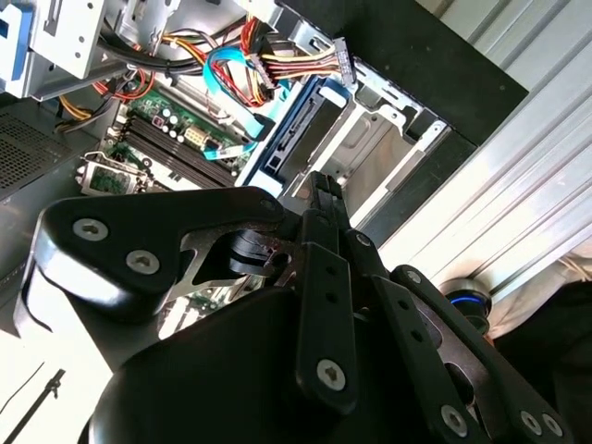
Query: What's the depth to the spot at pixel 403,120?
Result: 21.7 cm
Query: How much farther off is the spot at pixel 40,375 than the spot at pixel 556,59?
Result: 96.9 cm
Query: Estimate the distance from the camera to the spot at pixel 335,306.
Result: 8.2 cm
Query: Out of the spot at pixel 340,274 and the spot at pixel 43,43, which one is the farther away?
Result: the spot at pixel 43,43
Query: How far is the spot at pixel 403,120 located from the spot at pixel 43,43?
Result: 21.8 cm
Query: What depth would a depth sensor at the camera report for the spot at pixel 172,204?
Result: 9.3 cm
